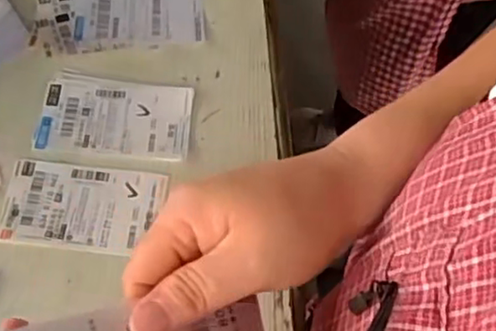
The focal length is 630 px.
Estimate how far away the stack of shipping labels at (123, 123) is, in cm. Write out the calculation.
Endpoints: (41, 110), (190, 130)
Actual size ≈ 14.1 cm
Size in pixels = √((190 - 41)² + (130 - 110)²) = 150 px
Depth = focal length × actual size / size in pixels = 630 × 14.1 / 150 = 59.2 cm
